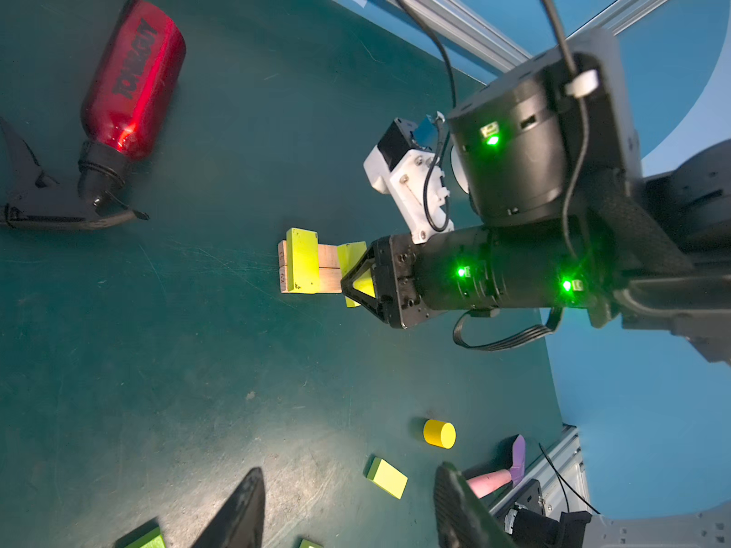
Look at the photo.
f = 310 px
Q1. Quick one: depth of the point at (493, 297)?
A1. The camera sees the point at (493, 297) at a depth of 196 millimetres.

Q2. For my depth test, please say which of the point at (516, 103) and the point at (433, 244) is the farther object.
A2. Measured from the camera, the farther of the point at (516, 103) and the point at (433, 244) is the point at (433, 244).

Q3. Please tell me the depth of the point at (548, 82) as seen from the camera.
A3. From where the picture was taken, the point at (548, 82) is about 148 millimetres away.

